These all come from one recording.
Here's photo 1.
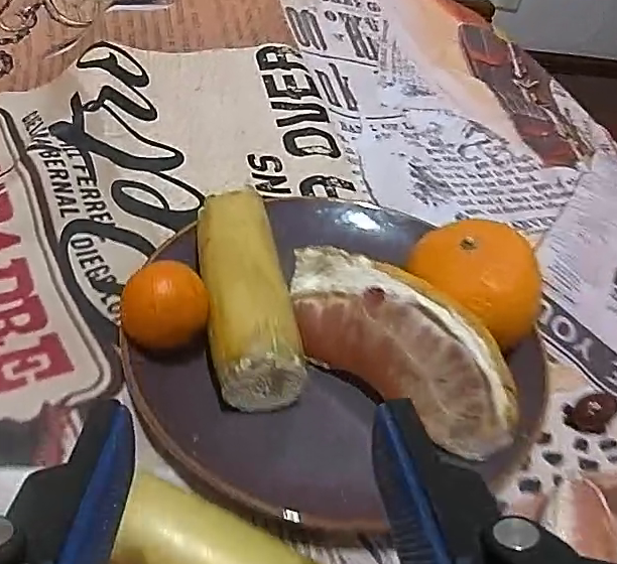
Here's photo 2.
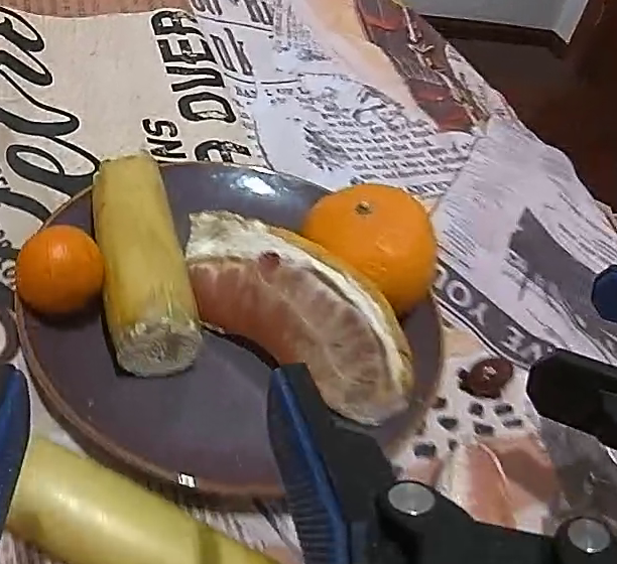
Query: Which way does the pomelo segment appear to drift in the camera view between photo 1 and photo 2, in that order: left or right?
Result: left
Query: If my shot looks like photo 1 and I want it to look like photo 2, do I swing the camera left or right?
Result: right
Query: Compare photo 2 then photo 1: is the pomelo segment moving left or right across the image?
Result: right
